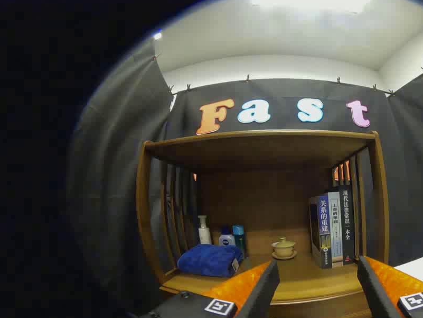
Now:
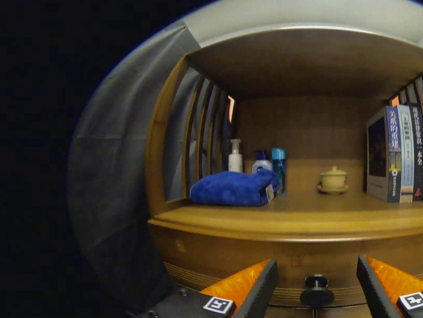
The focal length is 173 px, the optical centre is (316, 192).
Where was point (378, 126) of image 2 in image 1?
[315, 208]
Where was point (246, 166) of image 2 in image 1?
[214, 237]
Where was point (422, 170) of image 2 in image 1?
[349, 242]
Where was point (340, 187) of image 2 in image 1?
[289, 255]
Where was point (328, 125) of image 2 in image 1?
[277, 198]
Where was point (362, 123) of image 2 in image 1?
[306, 197]
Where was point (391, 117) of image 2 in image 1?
[321, 206]
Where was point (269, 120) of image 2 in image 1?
[228, 194]
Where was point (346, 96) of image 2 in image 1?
[292, 168]
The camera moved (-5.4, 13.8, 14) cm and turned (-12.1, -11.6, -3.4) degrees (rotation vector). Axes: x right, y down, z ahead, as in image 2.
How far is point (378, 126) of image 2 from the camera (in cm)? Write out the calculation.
In image 1: (315, 208)
Lens distortion: too large to triangulate
Depth by eye ≈ 39.6 cm
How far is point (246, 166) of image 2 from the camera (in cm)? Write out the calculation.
In image 1: (214, 237)
Lens distortion: too large to triangulate
Depth by eye ≈ 55.3 cm
